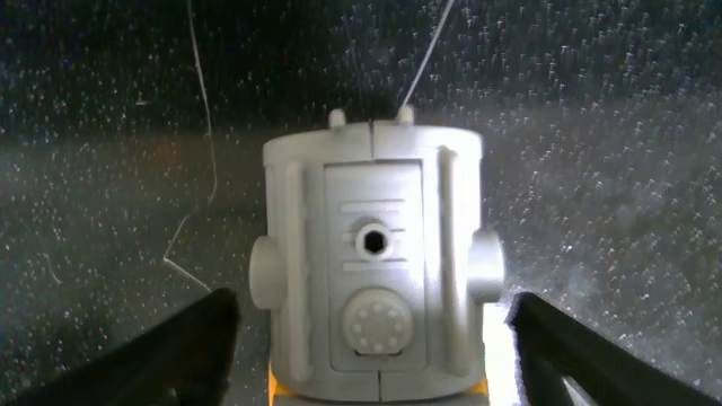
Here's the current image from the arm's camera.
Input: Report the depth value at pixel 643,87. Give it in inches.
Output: Pixel 643,87 sits about 5.0 in away.
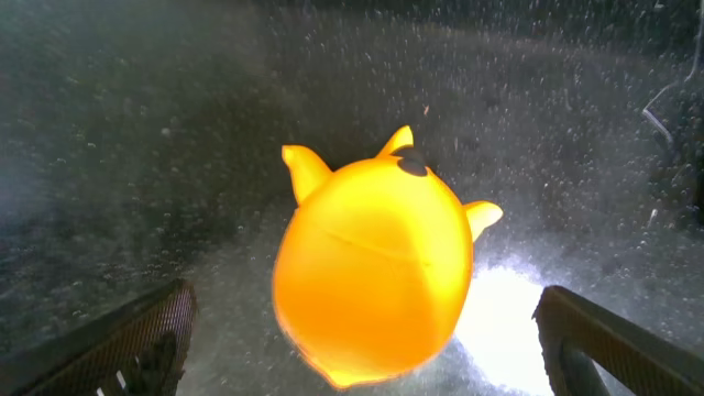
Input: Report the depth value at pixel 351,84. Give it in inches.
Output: Pixel 351,84 sits about 8.6 in away.
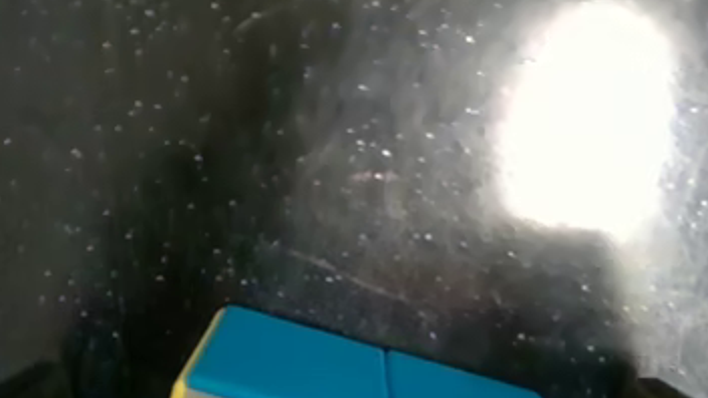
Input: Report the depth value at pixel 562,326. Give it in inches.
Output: Pixel 562,326 sits about 3.9 in away.
